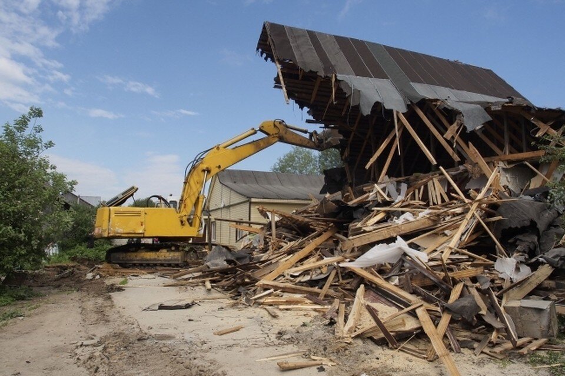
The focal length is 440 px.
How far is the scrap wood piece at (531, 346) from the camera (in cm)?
512.1
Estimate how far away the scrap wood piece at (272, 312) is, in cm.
749.8
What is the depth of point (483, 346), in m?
5.242
